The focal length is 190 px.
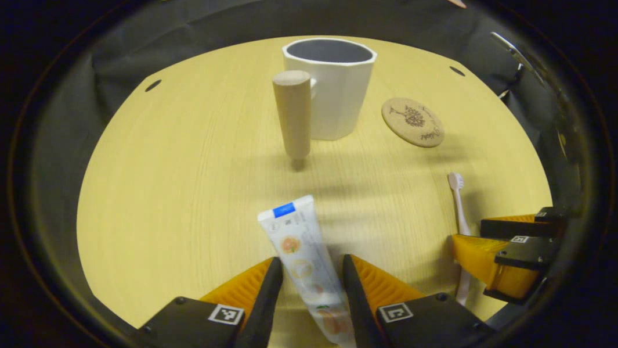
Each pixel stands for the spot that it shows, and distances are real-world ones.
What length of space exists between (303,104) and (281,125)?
0.093 ft

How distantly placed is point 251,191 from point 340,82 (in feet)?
0.466

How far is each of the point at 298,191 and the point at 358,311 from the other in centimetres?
13.1

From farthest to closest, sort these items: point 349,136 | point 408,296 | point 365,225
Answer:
point 349,136 > point 365,225 > point 408,296

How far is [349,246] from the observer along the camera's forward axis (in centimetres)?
15.4

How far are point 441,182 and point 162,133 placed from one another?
411mm

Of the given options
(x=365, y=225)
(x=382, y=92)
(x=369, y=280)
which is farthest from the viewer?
(x=382, y=92)

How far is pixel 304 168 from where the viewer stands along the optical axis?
0.189 meters

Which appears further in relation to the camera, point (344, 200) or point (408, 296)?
point (344, 200)

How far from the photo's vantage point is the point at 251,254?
15.0cm

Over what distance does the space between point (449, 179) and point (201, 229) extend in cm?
29.3

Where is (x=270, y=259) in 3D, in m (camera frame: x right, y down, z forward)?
(-0.032, 0.081, 0.136)

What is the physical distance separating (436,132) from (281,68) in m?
0.282

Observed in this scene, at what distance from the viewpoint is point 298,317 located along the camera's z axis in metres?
0.121

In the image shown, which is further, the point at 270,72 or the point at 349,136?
the point at 270,72

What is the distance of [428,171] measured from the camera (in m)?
0.186

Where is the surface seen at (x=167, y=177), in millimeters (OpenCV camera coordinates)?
(-181, 2, 186)

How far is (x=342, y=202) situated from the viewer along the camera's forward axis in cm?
17.3

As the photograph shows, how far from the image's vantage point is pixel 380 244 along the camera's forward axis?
0.154 metres

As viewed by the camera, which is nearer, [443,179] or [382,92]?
[443,179]

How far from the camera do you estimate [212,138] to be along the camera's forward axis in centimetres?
21.0

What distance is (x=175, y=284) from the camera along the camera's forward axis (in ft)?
0.417

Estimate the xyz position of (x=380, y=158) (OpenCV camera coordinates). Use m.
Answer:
(0.080, -0.021, 0.194)
